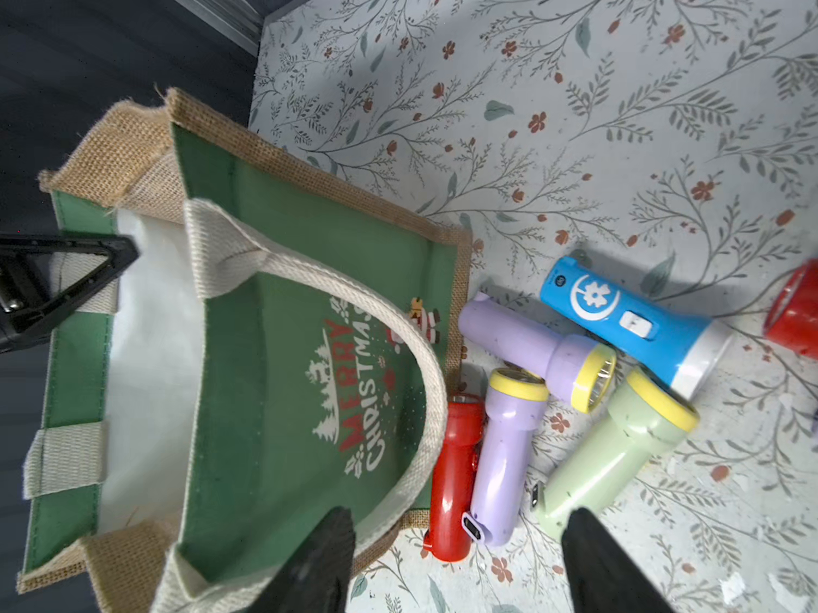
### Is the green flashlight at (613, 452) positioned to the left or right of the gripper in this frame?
Right

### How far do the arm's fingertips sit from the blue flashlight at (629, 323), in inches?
6.8 inches

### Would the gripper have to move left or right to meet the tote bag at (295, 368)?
Left

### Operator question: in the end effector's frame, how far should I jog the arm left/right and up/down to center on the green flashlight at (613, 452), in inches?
3.6 inches right; 3.2 inches down

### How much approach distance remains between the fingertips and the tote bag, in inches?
3.6 inches

